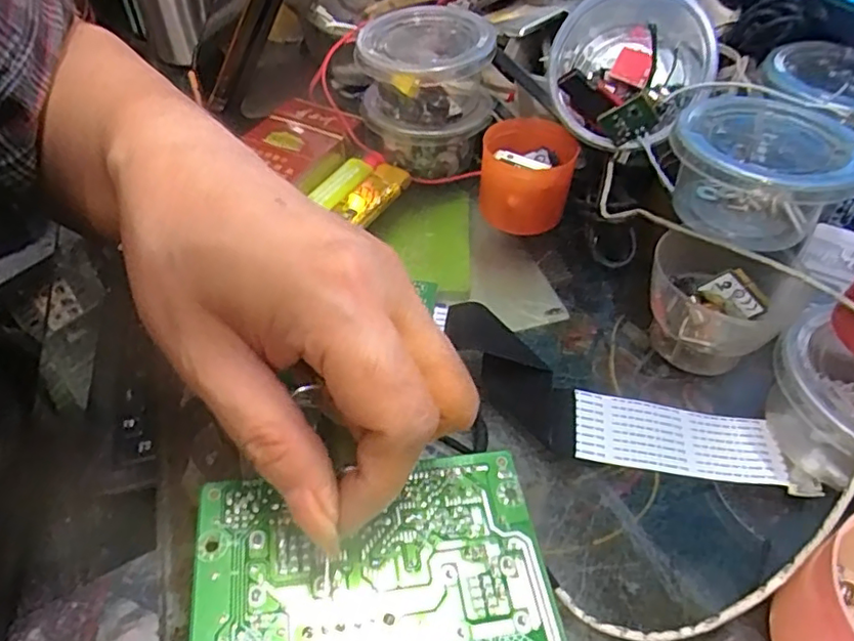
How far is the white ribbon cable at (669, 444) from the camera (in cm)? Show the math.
Endpoints: (575, 423), (783, 458)
True size ≈ 8.9 cm
Size in pixels = √((783 - 575)² + (458 - 423)²) = 211 px
Focal length ≈ 620 px
Distance = focal length × true size / size in pixels = 620 × 8.9 / 211 = 26.2 cm
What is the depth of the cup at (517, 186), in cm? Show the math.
Endpoints: (528, 117), (528, 235)
True size ≈ 6.8 cm
Size in pixels = 235 - 117 = 118 px
Distance = focal length × true size / size in pixels = 620 × 6.8 / 118 = 35.7 cm
